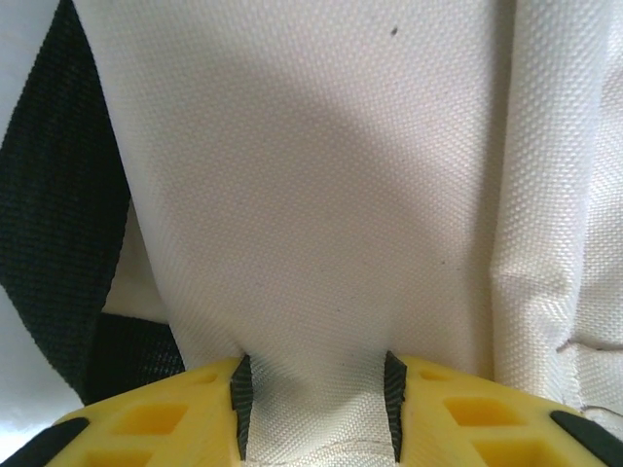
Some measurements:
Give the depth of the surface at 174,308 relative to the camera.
~3.4in
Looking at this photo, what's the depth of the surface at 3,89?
~3.1in
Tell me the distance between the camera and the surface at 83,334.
~3.4in
